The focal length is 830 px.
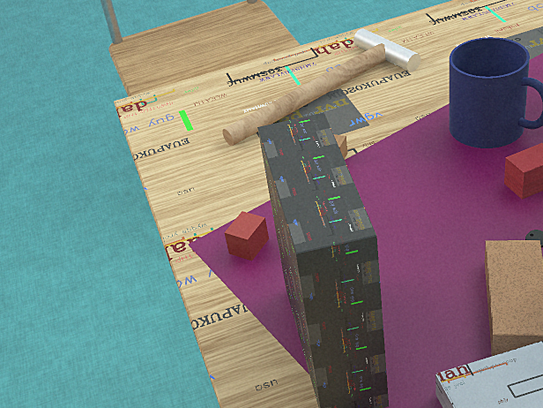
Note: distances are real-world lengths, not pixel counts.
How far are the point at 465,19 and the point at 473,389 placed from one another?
69.9cm

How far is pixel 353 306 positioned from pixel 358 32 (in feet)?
2.143

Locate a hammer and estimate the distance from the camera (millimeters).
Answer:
(325, 83), 1142 millimeters

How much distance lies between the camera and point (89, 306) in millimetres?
2110

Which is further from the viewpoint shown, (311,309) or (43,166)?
(43,166)

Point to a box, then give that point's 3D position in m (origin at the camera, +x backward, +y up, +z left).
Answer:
(516, 295), at (-0.797, -0.086, -0.232)

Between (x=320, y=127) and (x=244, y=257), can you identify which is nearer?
(x=320, y=127)

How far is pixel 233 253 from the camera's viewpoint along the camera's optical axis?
3.070ft

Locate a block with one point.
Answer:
[247,236]

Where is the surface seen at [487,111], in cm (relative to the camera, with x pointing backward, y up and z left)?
(-98.6, 10.8, -25.3)

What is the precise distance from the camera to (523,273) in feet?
2.680

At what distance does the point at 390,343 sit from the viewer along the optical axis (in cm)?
81.3

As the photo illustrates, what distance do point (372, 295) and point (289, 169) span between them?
0.125 meters

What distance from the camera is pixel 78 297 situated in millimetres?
2142

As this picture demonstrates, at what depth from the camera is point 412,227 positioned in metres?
0.933

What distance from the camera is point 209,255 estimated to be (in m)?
0.942

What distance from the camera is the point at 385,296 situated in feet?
2.824

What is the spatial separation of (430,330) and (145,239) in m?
1.542

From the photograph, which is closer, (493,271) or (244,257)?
(493,271)

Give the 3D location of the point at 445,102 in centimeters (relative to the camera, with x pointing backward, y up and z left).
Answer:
(-110.7, 13.4, -22.9)
